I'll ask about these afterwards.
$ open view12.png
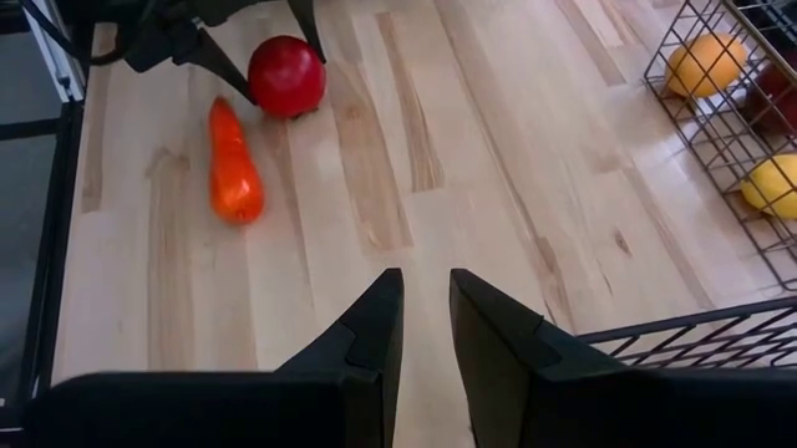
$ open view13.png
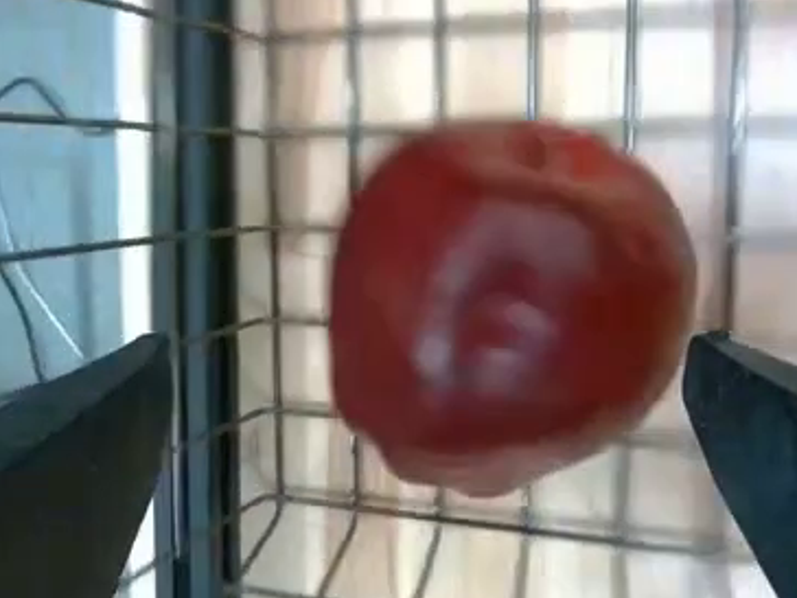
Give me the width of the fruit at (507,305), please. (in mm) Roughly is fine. around 76 mm
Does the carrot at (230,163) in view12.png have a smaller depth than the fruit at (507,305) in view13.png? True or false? false
